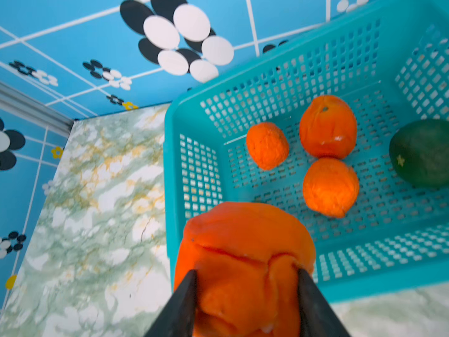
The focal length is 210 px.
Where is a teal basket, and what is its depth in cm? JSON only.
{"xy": [407, 57], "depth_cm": 27.1}
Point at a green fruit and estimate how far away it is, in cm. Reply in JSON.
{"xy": [430, 146], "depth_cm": 20.9}
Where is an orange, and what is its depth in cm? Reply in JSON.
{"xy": [327, 123], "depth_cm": 25.5}
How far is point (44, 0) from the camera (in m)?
0.306
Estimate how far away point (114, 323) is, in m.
0.330
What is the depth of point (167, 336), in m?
0.061
